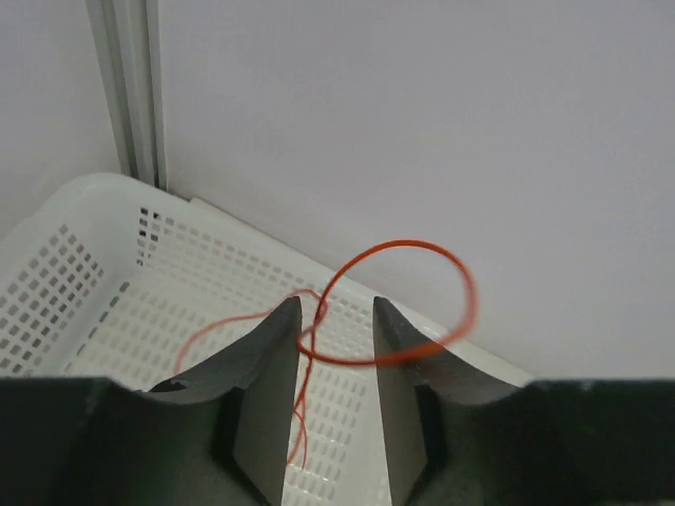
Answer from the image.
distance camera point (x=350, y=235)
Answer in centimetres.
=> 39.5 centimetres.
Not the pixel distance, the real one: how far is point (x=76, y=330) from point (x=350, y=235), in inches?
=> 10.2 inches.
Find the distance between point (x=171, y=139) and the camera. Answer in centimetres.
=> 37.5 centimetres.
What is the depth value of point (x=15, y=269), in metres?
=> 0.285 metres.
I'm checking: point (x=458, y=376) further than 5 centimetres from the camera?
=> Yes.
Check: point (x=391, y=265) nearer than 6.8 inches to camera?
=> No.
